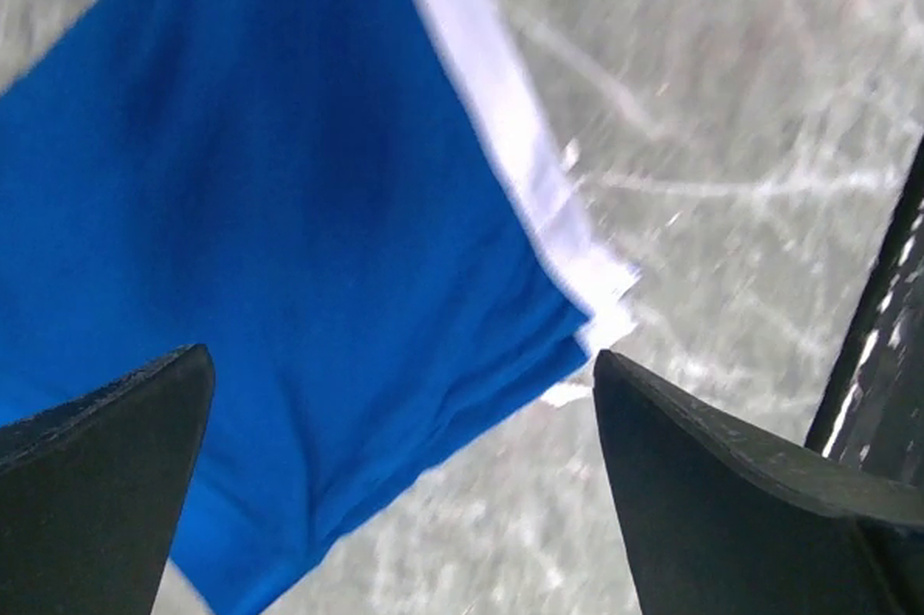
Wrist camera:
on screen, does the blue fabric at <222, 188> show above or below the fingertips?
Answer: The blue fabric at <222, 188> appears above the fingertips in the photo.
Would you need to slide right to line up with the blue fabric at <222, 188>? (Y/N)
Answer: N
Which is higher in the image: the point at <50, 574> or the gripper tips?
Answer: In the image, the gripper tips appear higher than the point at <50, 574>.
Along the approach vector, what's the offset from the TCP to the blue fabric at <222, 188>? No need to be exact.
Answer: Roughly 0.07 m ahead of the tips.
